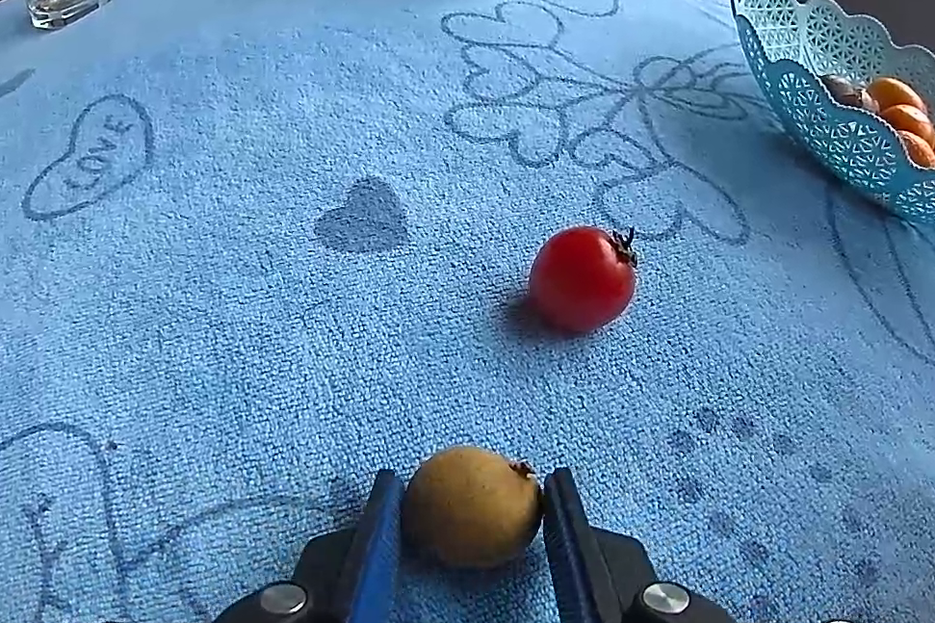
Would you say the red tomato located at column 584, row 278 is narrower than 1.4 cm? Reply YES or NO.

NO

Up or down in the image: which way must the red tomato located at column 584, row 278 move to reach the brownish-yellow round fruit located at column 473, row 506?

Down

